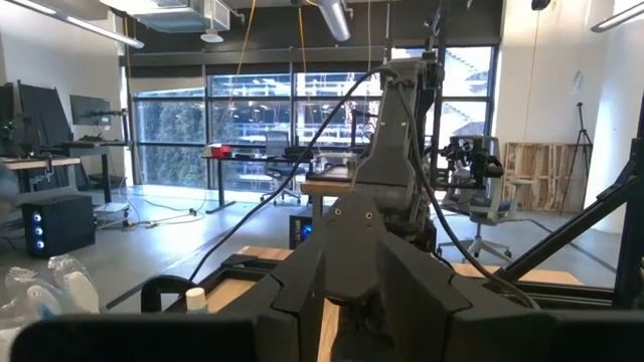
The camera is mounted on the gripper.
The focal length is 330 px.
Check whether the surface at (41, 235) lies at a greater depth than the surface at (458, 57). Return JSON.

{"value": false}

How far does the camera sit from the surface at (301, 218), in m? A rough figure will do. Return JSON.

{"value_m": 2.5}

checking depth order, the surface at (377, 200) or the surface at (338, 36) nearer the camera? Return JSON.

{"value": "surface at (377, 200)"}

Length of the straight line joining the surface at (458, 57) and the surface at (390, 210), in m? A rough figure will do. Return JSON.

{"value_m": 4.5}

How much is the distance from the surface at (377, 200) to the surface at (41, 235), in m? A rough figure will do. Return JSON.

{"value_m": 3.7}

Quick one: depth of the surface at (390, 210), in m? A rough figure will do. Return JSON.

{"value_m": 0.3}

